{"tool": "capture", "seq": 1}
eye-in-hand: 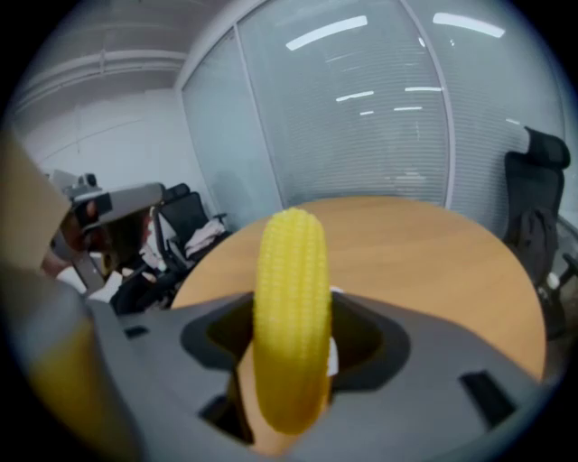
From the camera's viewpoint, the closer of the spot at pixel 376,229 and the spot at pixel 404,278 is the spot at pixel 404,278.
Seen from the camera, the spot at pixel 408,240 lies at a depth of 29.9 centimeters.
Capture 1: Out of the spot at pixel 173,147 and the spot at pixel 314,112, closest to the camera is the spot at pixel 314,112.
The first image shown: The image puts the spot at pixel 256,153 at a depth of 95.6 centimeters.
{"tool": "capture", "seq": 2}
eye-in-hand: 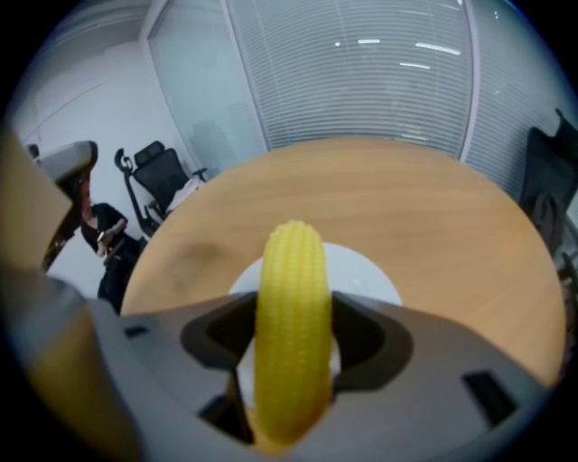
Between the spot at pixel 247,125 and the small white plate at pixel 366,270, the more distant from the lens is the spot at pixel 247,125.
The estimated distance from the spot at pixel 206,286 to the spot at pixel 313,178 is 26.8 centimeters.
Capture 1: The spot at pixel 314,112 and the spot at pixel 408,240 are 77.5 centimeters apart.
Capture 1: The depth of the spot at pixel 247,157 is 101.1 centimeters.
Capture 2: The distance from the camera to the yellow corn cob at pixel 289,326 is 7.3 centimeters.
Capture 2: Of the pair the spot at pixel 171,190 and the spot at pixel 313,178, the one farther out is the spot at pixel 171,190.
